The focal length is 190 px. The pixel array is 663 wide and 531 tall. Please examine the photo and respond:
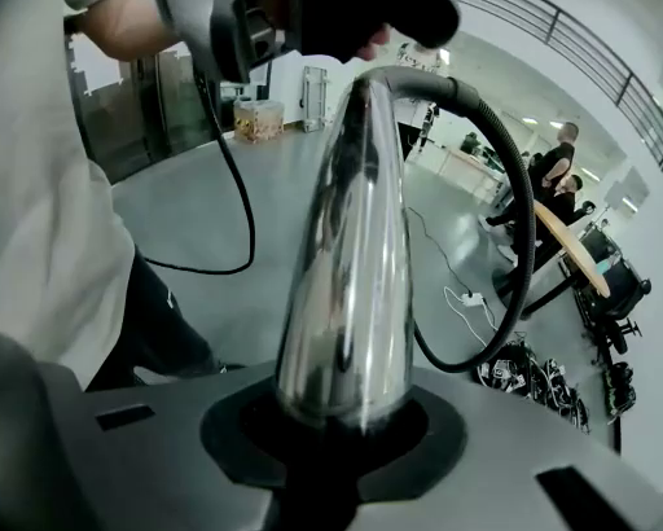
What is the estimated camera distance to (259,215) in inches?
58.39

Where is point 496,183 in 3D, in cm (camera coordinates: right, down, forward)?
(299.3, -148.7, 274.7)

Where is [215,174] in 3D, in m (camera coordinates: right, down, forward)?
(-1.209, -0.943, 1.762)

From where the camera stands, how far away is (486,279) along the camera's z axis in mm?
1564

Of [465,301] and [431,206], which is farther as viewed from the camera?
[431,206]

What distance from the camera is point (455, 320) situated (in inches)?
47.68

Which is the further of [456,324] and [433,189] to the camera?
[433,189]

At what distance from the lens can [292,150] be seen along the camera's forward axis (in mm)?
2435

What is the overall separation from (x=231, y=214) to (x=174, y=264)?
0.593 metres

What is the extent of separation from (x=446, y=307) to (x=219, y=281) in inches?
59.25

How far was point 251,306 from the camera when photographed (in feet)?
3.338

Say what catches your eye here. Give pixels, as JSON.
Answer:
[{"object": "hose", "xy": [526, 237]}, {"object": "chrome tube", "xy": [350, 262]}]

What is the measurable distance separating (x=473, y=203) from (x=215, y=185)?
142.09 inches

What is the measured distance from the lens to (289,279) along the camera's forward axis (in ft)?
3.856

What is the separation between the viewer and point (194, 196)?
149.3 centimetres

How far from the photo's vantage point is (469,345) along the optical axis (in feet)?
3.623

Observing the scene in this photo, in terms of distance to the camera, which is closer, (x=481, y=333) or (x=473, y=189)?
(x=481, y=333)

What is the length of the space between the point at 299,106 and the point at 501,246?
384.8 cm
